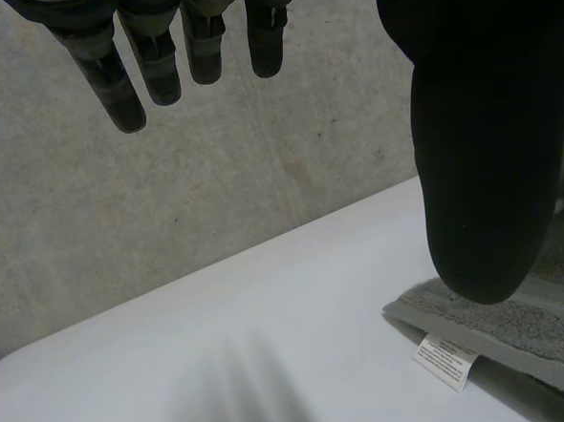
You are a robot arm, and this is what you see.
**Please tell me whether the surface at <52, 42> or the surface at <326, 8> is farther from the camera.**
The surface at <326, 8>.

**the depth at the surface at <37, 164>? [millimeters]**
Around 616 millimeters.

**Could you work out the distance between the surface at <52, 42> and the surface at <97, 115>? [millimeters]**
Around 119 millimeters.

